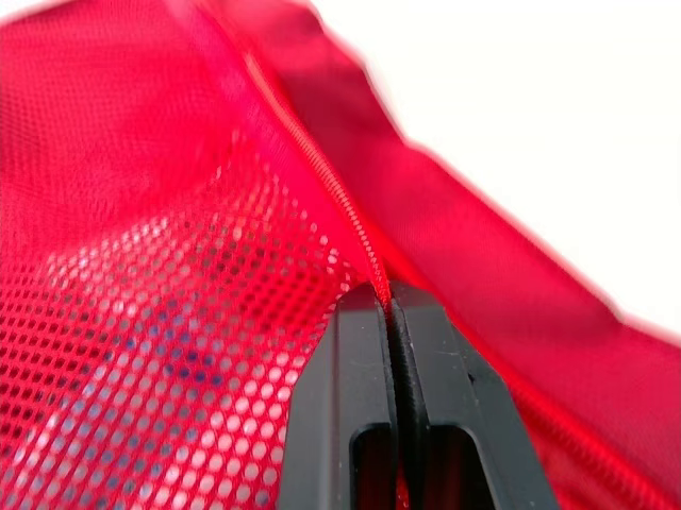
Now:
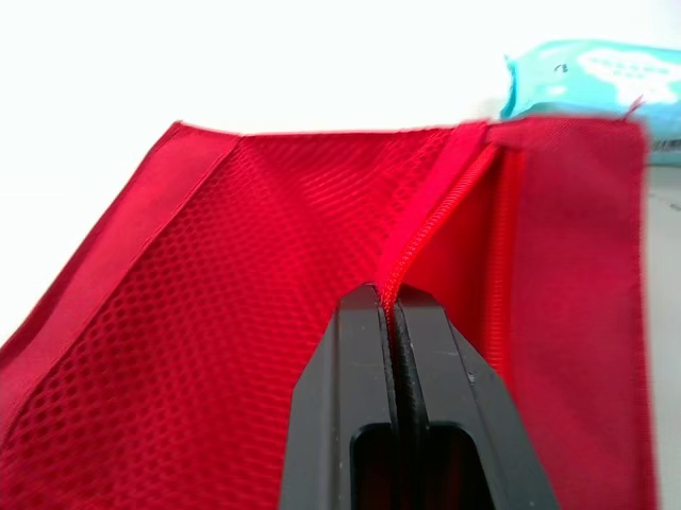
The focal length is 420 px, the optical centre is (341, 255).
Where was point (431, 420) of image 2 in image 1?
on the gripper
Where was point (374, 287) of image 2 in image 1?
on the gripper
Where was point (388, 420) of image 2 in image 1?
on the gripper
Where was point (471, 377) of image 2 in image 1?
on the gripper
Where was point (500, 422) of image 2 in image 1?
on the gripper
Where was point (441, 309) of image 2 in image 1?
on the gripper
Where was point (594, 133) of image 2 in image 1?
out of view
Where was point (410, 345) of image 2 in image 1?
on the gripper
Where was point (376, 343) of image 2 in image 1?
on the gripper
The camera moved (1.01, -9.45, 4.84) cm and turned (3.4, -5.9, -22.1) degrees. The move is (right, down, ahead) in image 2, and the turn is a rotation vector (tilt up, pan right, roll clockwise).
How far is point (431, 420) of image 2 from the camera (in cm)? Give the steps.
Same point in image 1: it moves with the camera, so can't triangulate
Depth by eye ≈ 5.7 cm
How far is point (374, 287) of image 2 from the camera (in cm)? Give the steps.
Same point in image 1: it moves with the camera, so can't triangulate
Depth by eye ≈ 9.0 cm
